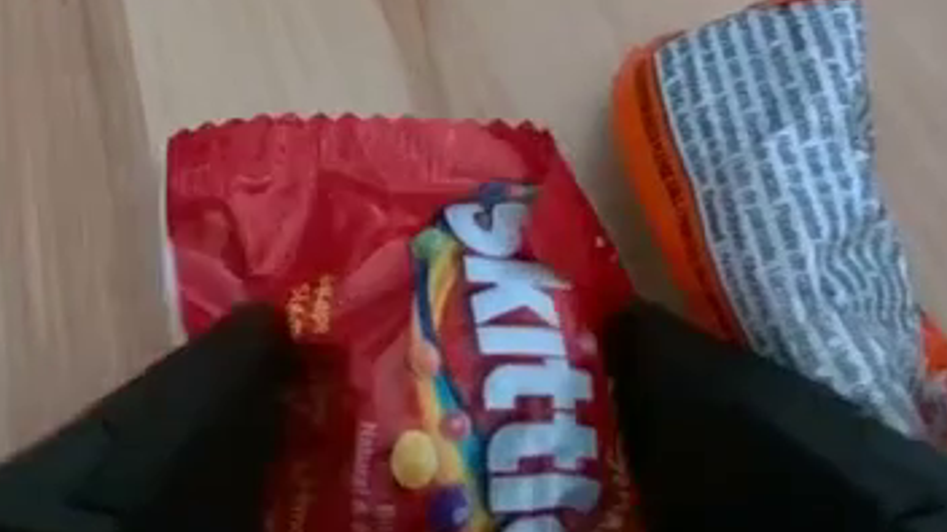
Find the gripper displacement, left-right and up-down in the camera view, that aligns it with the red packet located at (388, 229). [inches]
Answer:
left by 0.3, up by 0.6
